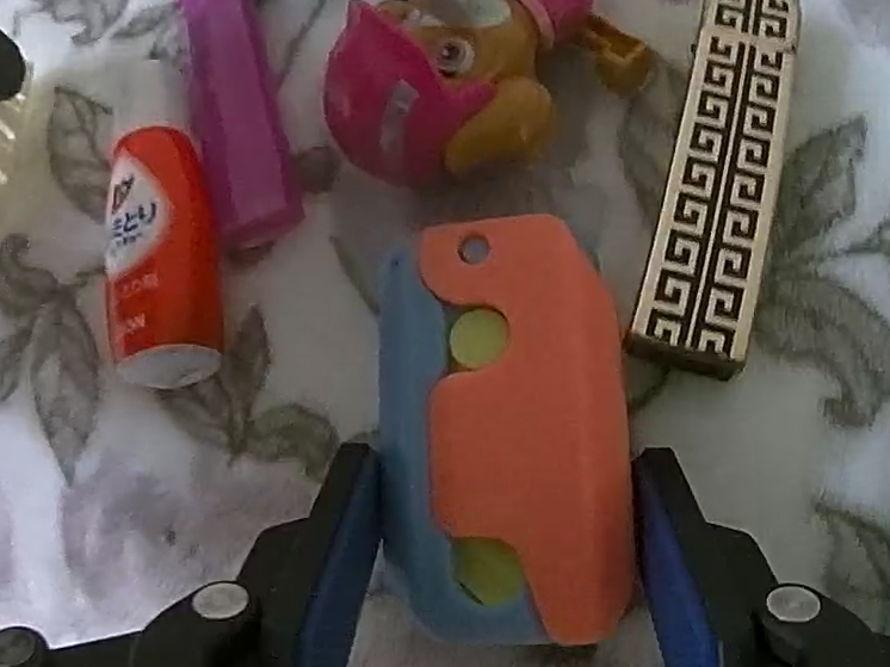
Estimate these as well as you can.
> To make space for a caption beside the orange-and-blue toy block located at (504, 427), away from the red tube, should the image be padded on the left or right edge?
right
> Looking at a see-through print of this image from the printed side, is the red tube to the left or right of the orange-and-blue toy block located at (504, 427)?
left
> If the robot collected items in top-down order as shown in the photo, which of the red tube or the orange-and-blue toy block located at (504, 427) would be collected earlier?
the red tube
